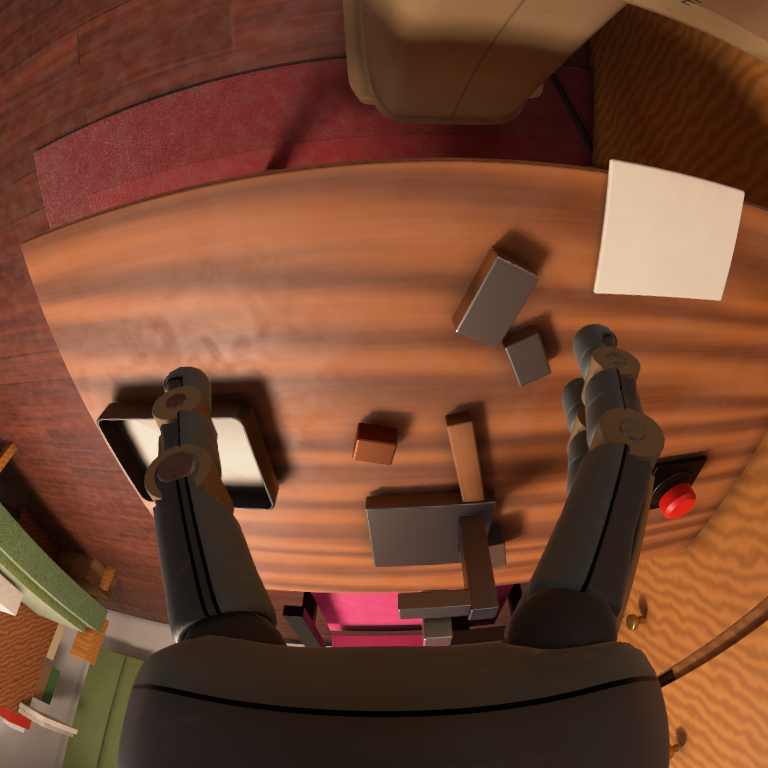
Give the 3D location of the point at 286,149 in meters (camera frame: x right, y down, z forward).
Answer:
(-0.231, -0.556, 0.817)

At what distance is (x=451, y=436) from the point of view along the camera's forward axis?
1.065 ft

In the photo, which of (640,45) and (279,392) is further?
(640,45)

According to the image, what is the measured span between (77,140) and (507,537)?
136.1cm

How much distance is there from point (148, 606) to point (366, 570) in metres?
3.25

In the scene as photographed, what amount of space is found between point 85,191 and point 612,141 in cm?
138.4

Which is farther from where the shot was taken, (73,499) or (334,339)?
(73,499)

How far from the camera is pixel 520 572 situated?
0.50 m

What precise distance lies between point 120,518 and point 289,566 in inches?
74.60

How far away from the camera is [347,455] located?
0.36m

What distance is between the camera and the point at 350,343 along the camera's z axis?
11.55 inches

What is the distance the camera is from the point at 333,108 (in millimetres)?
764

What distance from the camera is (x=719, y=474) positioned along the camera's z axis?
1.302ft

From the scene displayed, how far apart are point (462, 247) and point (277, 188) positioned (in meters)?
0.13

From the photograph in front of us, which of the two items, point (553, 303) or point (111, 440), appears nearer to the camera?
point (553, 303)

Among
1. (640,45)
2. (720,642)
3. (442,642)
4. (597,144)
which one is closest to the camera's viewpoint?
(442,642)

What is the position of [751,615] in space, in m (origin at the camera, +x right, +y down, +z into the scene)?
(0.545, 0.343, 0.339)

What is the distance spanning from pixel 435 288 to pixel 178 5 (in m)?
1.08

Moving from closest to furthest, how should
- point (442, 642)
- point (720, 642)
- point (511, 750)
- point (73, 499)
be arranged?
1. point (511, 750)
2. point (442, 642)
3. point (720, 642)
4. point (73, 499)

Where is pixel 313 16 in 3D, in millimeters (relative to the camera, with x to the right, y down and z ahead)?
(-163, -852, 639)

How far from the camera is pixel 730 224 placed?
21.7cm

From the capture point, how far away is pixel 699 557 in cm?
47.3

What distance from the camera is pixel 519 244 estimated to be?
0.812 ft
